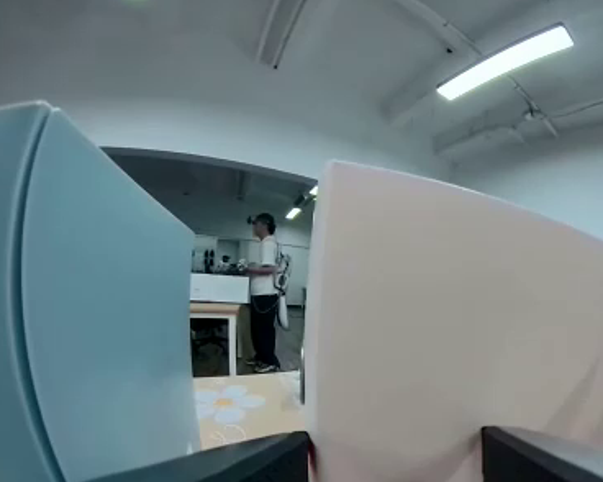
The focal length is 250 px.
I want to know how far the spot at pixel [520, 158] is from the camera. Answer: approximately 2.27 meters
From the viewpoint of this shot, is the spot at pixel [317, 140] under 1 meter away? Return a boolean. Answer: false
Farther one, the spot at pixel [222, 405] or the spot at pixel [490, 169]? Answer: the spot at pixel [490, 169]
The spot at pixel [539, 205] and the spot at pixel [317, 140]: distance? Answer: approximately 2.61 meters
